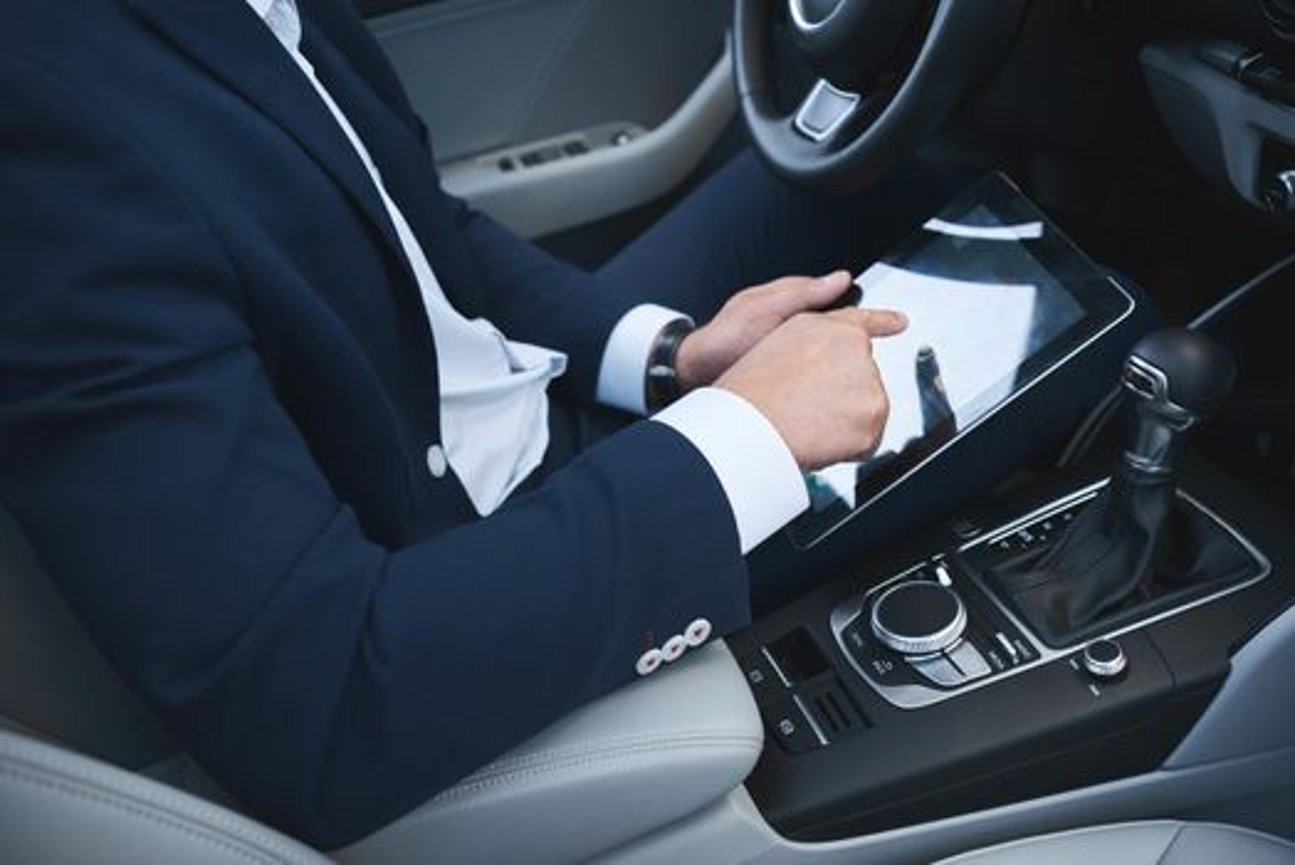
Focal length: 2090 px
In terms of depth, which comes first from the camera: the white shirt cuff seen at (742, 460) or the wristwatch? the white shirt cuff
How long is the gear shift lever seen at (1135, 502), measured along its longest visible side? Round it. roughly 19 centimeters
